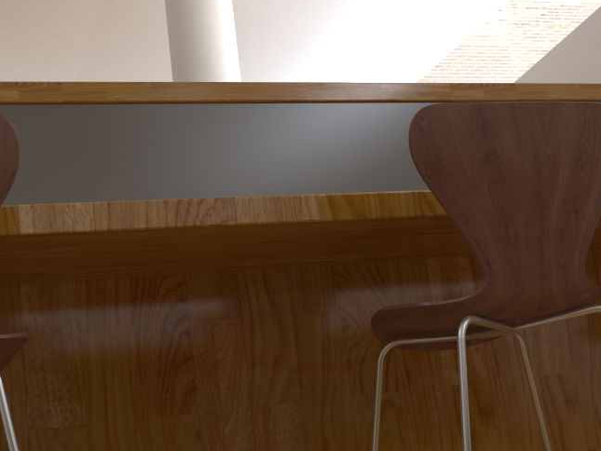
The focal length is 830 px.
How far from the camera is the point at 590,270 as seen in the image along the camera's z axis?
84.1 inches

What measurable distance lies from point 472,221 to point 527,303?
0.16 meters

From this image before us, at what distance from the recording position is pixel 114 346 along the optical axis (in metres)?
1.71

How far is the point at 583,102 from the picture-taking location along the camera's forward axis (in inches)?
54.8

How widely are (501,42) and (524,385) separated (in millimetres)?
3813

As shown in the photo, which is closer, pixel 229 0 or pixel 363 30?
pixel 229 0

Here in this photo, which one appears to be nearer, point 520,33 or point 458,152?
point 458,152

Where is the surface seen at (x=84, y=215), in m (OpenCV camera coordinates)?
(-0.34, -0.02, 1.30)

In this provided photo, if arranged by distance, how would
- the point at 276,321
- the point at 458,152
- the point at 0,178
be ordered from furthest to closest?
the point at 276,321 > the point at 458,152 > the point at 0,178

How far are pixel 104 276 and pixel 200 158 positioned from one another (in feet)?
1.26

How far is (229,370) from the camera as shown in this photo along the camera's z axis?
1774mm

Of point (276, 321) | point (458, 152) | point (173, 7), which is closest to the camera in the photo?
point (458, 152)

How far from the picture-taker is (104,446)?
165 centimetres

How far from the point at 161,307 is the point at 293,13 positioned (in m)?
4.95

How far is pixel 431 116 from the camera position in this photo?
4.27 feet

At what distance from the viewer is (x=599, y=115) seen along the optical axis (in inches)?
55.3

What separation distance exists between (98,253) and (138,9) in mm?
5165

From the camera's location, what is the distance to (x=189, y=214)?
1.36 m

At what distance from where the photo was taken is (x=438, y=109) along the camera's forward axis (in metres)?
1.31

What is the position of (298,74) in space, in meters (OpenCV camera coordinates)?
(-0.02, -1.33, 7.40)

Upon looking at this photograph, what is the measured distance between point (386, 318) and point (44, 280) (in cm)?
71

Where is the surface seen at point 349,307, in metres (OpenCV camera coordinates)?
(0.11, 0.19, 1.90)

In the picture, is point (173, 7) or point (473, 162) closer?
point (473, 162)
